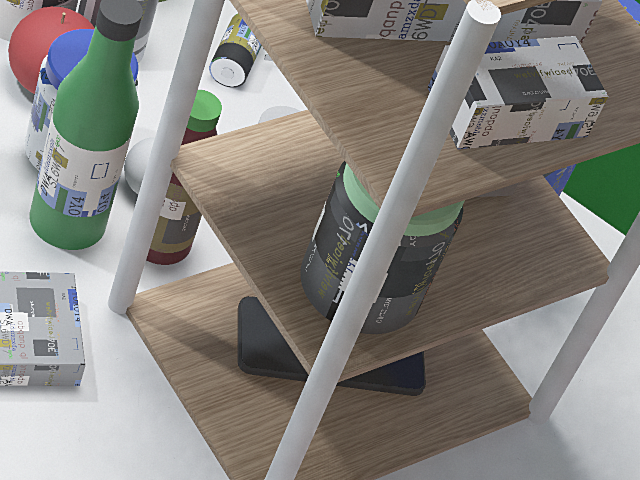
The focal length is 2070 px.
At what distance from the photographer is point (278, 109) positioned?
1.679 metres

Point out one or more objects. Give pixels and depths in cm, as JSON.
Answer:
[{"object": "bottle", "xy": [89, 134], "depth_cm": 148.1}]

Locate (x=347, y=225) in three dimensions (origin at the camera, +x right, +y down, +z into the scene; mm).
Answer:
(17, -9, 1302)

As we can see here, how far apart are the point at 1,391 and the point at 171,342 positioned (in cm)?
13.5

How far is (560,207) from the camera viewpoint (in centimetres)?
149.0

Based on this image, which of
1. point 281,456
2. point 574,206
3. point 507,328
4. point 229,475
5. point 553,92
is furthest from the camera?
point 574,206

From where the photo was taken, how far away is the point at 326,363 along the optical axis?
130.5 centimetres

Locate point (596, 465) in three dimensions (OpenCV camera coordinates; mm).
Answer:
(211, 172, 1577)

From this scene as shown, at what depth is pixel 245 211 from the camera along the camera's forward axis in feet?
4.629

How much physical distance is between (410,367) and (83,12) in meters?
0.400

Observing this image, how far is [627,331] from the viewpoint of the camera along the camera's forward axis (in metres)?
1.673

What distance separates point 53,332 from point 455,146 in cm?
38.3

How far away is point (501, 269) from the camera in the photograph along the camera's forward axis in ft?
4.715

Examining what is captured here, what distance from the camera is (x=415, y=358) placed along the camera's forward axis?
1579mm

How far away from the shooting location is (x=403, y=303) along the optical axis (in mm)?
1344

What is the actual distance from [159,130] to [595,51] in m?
0.299

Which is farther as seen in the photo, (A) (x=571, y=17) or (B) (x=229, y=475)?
(B) (x=229, y=475)

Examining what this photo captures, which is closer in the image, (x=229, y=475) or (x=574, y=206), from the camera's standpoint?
(x=229, y=475)
